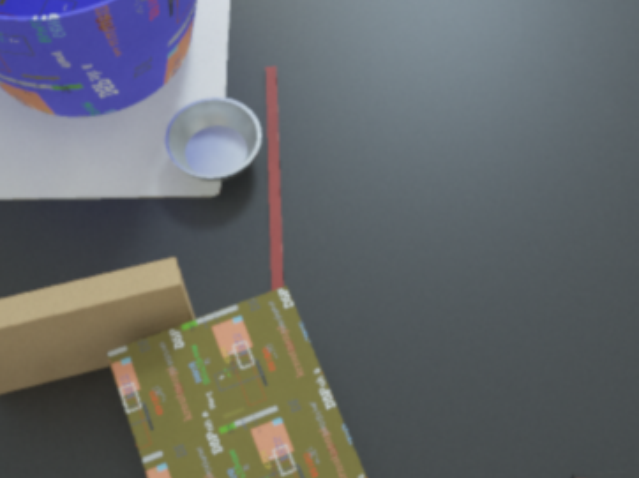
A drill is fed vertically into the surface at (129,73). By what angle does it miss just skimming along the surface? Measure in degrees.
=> 11°
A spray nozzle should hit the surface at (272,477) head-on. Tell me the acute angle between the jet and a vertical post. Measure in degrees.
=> 0°
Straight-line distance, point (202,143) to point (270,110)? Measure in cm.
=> 7.0 centimetres
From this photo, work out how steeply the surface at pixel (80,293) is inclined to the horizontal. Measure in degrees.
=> 0°
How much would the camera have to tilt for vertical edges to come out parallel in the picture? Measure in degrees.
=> 63°
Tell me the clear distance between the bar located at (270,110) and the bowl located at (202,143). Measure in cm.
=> 1.4 centimetres
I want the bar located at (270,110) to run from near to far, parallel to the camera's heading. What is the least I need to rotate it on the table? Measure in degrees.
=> 1°
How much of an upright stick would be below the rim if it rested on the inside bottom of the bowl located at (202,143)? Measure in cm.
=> 2.4 centimetres
